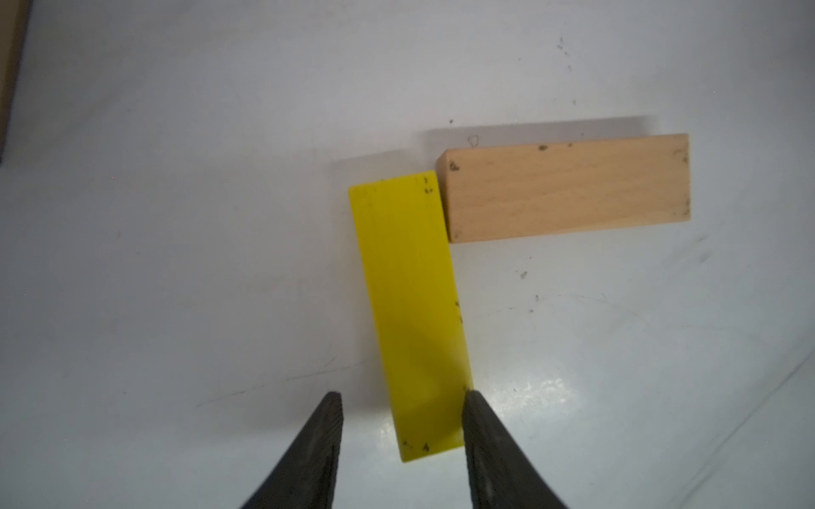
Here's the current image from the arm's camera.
What's the length of the vector from the loose yellow plank at pixel (412,308) to the beige plank at pixel (567,187)? -> 0.064 metres
Whats the length of the beige plank at pixel (567,187) -> 0.088 metres
